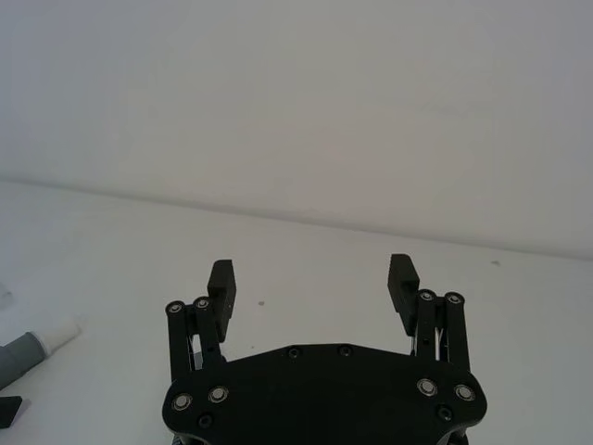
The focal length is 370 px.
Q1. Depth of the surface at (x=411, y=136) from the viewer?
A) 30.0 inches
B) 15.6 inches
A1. B

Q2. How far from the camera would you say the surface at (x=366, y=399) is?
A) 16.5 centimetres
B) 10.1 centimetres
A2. B

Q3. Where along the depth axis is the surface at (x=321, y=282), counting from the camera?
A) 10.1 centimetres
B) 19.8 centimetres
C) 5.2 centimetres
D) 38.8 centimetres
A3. D

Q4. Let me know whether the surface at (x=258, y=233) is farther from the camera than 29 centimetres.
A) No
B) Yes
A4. B

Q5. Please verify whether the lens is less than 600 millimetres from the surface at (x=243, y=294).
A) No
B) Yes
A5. B

